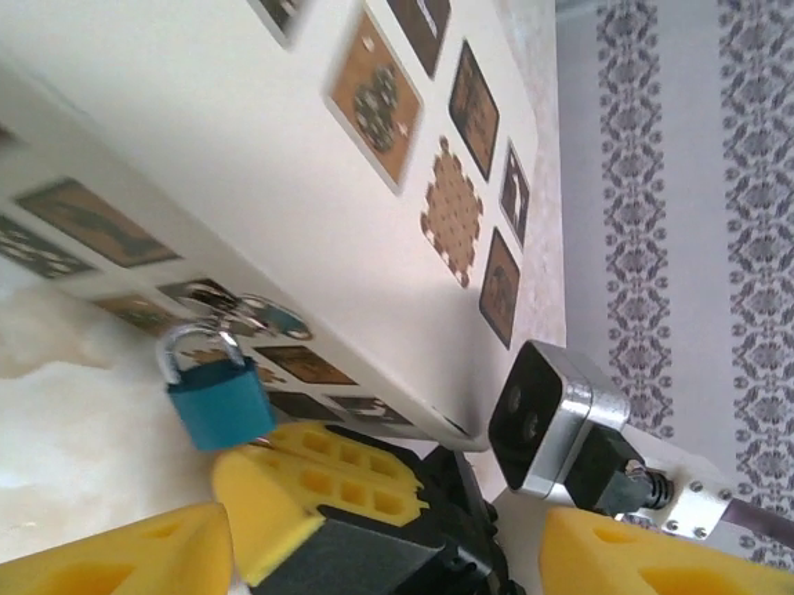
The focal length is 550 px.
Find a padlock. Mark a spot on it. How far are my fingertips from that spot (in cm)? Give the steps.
Where the fingertips would meet: pixel (386, 534), depth ~ 9.4 cm
Padlock: pixel (220, 401), depth ~ 14.9 cm
Ahead = object depth - fingertip depth = 14.9 - 9.4 = 5.5 cm
Right of the fingertips ~ -4.5 cm
Down from the fingertips ~ -1.6 cm
Distance = sqrt(ahead**2 + right**2 + down**2) = sqrt(5.5**2 + (-4.5)**2 + (-1.6)**2) = 7.3 cm
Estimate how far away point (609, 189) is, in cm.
68.5
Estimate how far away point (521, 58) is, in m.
0.536
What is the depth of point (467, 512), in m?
0.190
